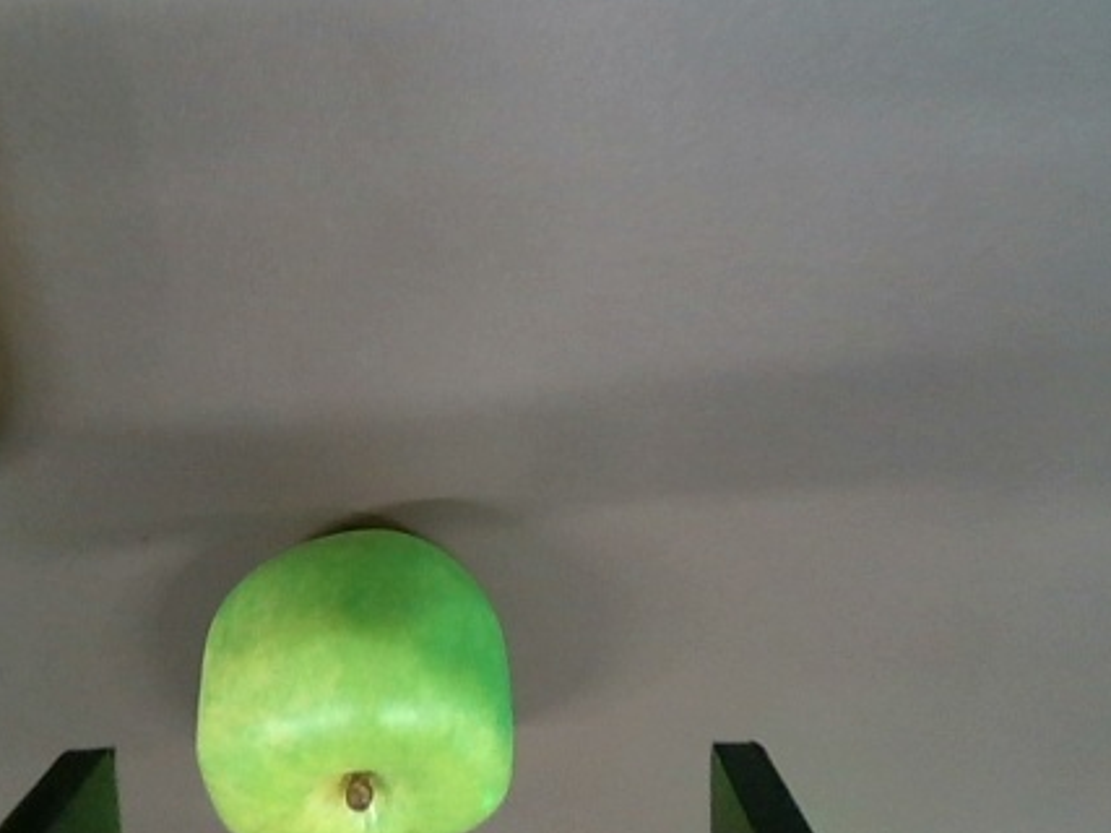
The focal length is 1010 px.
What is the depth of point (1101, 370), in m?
0.26
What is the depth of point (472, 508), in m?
0.27
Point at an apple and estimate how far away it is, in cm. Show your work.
Position in the image: (357, 701)
Edges: (196, 743), (507, 649)
Apparent span = √((507 - 196)² + (743 - 649)²) = 325 px
Real span ≈ 7.5 cm
Distance from the camera = focal length × real span / apparent span = 1010 × 7.5 / 325 = 23.3 cm
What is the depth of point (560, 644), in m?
0.30
